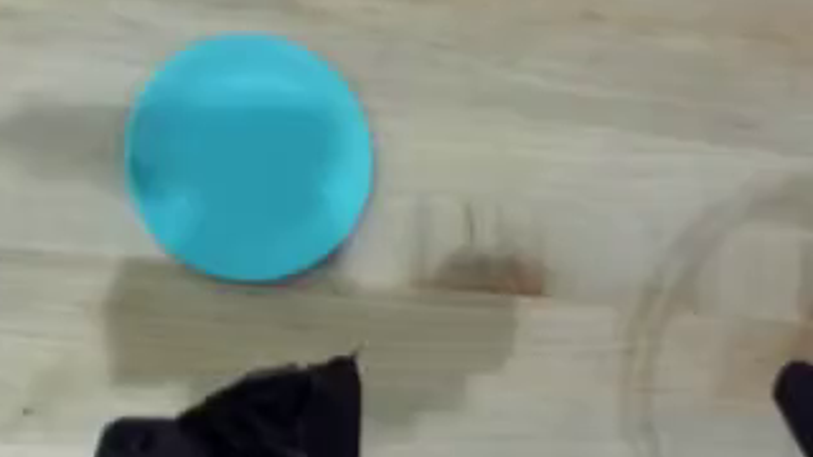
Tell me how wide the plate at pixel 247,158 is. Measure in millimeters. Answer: 116 millimeters
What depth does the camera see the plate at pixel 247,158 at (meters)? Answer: 0.436 meters
